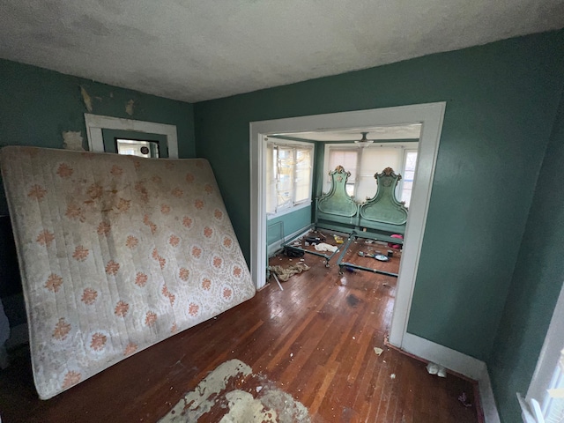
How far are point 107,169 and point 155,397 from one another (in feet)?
5.86

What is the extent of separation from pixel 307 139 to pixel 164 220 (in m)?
3.32

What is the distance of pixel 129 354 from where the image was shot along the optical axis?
1.72 metres

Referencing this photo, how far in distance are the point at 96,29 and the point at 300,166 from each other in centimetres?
364

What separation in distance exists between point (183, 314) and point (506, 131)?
8.84 ft

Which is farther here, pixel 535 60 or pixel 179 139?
pixel 179 139

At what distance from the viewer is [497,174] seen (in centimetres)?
135

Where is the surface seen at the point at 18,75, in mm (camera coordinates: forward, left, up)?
(1616, 1904, 985)

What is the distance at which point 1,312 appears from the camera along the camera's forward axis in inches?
51.5

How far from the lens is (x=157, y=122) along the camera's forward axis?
2451 mm

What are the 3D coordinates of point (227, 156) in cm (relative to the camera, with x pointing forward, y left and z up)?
(256, 62, 63)

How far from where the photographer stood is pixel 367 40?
1250 millimetres

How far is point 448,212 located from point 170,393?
2230 mm

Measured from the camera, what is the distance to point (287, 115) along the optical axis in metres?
2.05

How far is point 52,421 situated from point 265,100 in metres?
2.73

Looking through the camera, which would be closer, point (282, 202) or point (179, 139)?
point (179, 139)

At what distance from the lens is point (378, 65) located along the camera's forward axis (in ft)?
5.20

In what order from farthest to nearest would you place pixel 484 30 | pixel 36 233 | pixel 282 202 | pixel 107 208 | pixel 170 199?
pixel 282 202
pixel 170 199
pixel 107 208
pixel 36 233
pixel 484 30

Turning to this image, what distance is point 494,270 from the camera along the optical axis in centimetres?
144

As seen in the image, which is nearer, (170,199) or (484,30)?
(484,30)

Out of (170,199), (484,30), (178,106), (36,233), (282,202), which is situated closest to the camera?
(484,30)

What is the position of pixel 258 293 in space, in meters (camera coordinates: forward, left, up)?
(2.67, 0.28, -0.98)

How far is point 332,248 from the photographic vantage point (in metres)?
4.04
